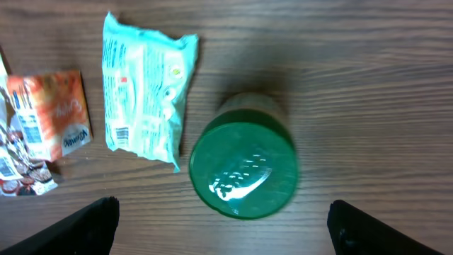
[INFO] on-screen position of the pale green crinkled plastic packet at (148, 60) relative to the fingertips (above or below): Above
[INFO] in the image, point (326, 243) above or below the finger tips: Below
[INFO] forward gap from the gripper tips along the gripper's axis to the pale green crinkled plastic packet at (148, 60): 11 cm
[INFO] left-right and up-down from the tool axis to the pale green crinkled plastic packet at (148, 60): Left by 6 cm, then up by 4 cm
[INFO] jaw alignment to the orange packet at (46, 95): Left by 15 cm, then up by 2 cm
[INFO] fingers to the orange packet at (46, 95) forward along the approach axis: 11 cm
